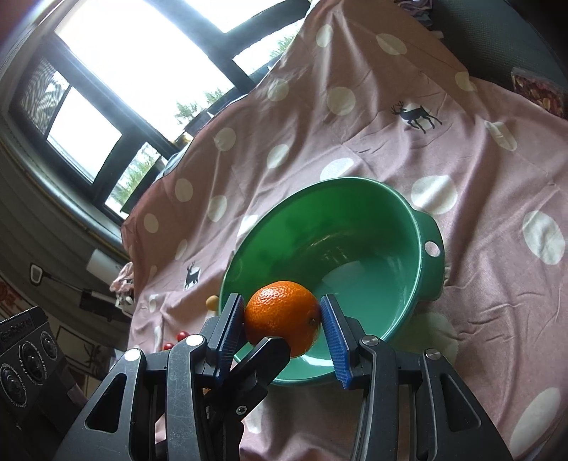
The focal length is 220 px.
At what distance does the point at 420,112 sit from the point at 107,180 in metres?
1.588

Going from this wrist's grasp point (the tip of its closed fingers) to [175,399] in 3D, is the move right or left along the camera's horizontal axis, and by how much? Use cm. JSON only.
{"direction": "left", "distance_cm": 3.3}

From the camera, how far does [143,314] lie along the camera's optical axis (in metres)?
0.549

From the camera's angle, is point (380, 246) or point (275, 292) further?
point (380, 246)

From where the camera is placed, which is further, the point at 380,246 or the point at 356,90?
the point at 356,90

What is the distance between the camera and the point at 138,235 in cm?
66.9

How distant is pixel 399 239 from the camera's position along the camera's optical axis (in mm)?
189

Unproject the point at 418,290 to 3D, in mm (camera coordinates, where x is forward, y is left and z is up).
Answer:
(109, -80, -28)

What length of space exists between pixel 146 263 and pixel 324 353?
752 millimetres

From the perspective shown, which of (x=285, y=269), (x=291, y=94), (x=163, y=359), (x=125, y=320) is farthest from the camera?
(x=125, y=320)

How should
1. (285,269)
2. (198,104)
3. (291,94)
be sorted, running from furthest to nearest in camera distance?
(198,104)
(291,94)
(285,269)

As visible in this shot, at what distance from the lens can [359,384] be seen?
63 millimetres

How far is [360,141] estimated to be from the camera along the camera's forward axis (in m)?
0.364

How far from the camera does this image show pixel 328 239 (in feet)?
0.890

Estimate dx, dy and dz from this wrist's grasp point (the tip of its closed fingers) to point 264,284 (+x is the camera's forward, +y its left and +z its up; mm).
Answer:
(145, 25, -16)

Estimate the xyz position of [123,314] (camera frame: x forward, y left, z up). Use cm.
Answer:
(117.9, 112.9, -50.1)

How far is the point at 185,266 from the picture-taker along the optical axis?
52.9 centimetres

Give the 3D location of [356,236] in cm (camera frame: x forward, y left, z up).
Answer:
(24.5, -8.5, 0.8)

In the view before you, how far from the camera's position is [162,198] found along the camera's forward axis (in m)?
0.609

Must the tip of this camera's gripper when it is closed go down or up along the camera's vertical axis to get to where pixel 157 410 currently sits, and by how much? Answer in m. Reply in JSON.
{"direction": "down", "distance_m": 0.026}

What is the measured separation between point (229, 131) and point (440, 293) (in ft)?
1.938

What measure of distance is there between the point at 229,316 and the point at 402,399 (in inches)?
6.03

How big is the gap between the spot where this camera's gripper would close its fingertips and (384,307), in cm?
11.4

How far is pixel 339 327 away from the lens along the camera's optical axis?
0.283 ft

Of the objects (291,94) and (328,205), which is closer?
(328,205)

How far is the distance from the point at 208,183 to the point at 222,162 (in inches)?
2.86

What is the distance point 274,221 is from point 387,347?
8.37 inches
